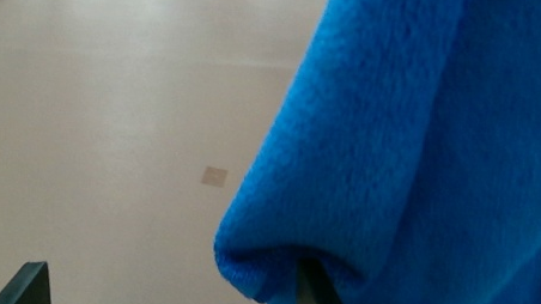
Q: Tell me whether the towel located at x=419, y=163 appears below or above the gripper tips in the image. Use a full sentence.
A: The towel located at x=419, y=163 appears above the gripper tips in the image.
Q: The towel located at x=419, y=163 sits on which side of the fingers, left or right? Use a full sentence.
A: To bring the tool in line with the towel located at x=419, y=163, nudge it right.
